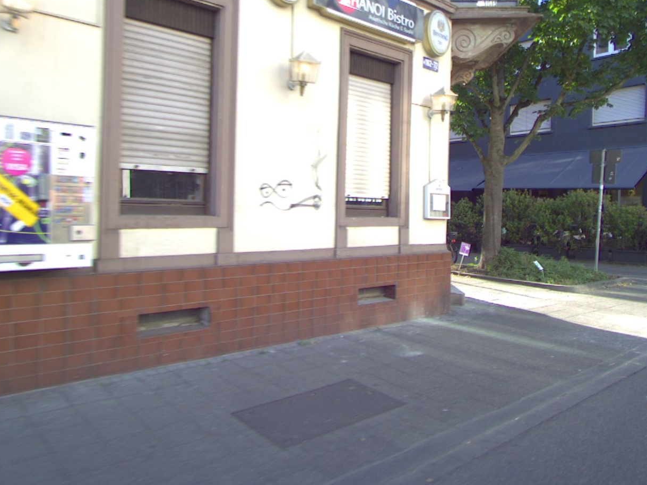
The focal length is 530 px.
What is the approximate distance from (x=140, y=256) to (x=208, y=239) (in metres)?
0.70

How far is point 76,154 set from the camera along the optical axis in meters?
3.77

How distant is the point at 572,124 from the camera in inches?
892

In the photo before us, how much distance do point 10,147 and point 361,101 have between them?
4187 millimetres

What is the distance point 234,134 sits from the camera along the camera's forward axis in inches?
202

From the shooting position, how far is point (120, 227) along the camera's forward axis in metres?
4.49

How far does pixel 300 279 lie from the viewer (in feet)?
18.7

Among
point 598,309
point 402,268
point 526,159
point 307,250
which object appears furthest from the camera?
point 526,159

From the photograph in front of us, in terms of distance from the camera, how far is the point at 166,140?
15.8 ft

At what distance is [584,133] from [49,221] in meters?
23.0

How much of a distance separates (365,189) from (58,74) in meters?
3.79

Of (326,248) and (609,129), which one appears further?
(609,129)

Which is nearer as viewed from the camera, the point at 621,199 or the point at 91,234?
the point at 91,234

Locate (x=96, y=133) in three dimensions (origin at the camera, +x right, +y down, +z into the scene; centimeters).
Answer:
(-190, -87, 428)

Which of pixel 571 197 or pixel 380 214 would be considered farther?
pixel 571 197

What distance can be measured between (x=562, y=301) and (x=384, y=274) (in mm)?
4028

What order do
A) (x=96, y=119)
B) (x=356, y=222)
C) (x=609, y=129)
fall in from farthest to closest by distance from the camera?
(x=609, y=129) → (x=356, y=222) → (x=96, y=119)

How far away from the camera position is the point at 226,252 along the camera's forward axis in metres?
5.10

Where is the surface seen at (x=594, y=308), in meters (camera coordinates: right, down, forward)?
(4.22, 0.97, 8.54)

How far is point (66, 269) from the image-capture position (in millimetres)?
4103

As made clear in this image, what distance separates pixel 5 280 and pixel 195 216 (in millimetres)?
1665

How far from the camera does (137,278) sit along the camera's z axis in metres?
4.45

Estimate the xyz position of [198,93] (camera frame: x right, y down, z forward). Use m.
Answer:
(-1.23, -1.40, 5.02)
